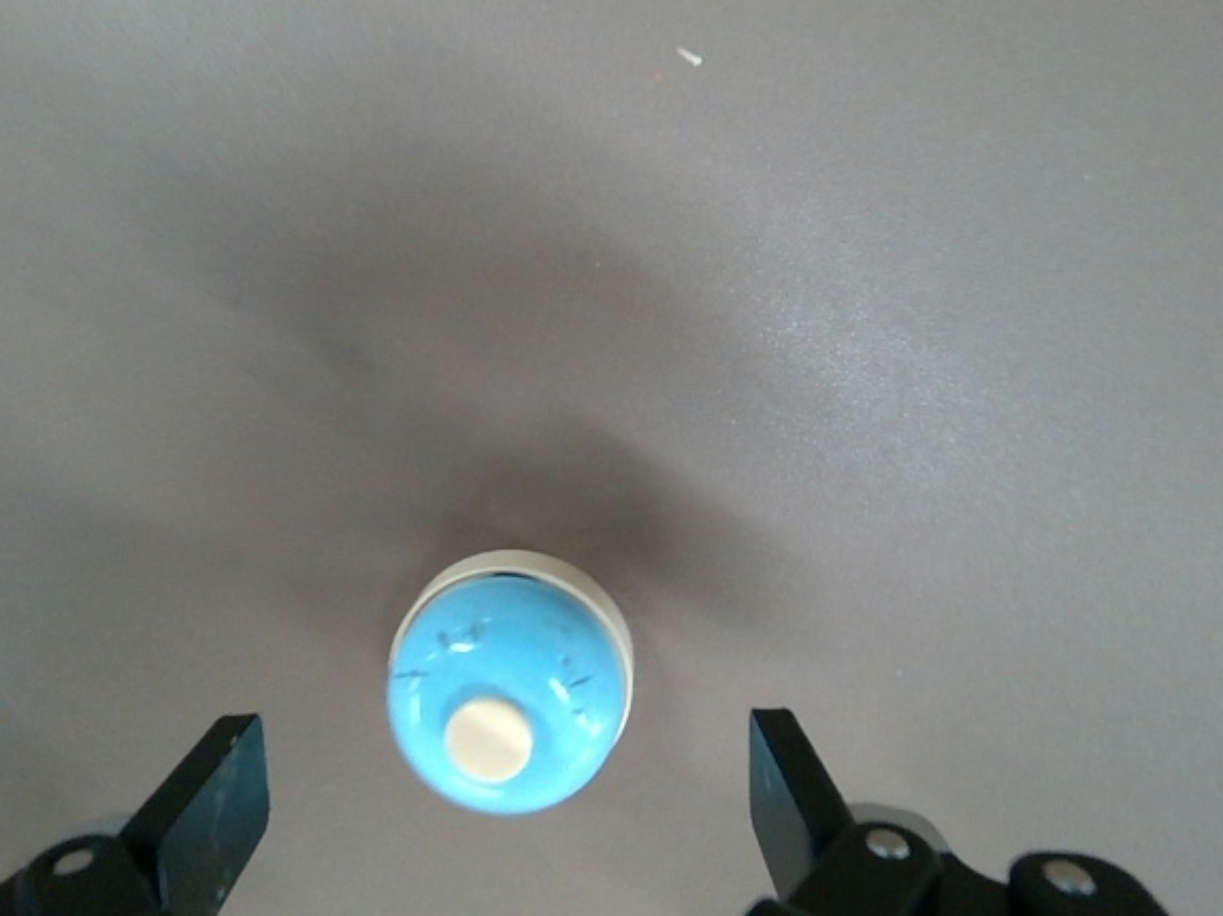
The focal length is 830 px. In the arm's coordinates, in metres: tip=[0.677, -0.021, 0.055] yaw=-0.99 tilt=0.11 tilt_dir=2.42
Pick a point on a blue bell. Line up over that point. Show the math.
Blue bell: at (510, 689)
Where the gripper would land: (522, 677)
Offset right in the image ≈ -0.003 m
Offset up in the image ≈ -0.003 m
Image right, in the arm's axes = (cos(yaw), sin(yaw)) = (cos(-0.99), sin(-0.99)) = (0.549, -0.836)
Image up, in the arm's axes = (-sin(yaw), cos(yaw)) = (0.836, 0.549)
Move = offset right * image right + offset up * image up = -0.003 * (0.549, -0.836) + (-0.003) * (0.836, 0.549) = (-0.004, 0.001) m
New position = tip + move = (0.677, -0.021) + (-0.004, 0.001) = (0.673, -0.020) m
Length of the move = sqrt((-0.004)^2 + 0.001^2) = 0.004 m
Lined up to begin with (within 0.02 m)? 0.004 < 0.02, so yes
